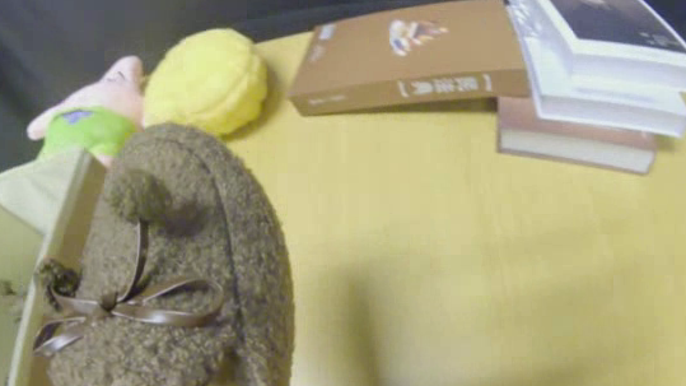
<question>camera to point column 517, row 17 distance pls
(1) 94 mm
(2) 202 mm
(3) 434 mm
(4) 43 mm</question>
<answer>3</answer>
<question>Please report the distance between the lens and point column 139, row 21.
(1) 1255 mm
(2) 390 mm
(3) 700 mm</question>
<answer>3</answer>
<question>700 mm — is point column 471, row 285 closer than that to the camera?
(1) Yes
(2) No</question>
<answer>1</answer>
<question>Is point column 517, row 322 in excess of 600 mm from the lens?
(1) No
(2) Yes</question>
<answer>1</answer>
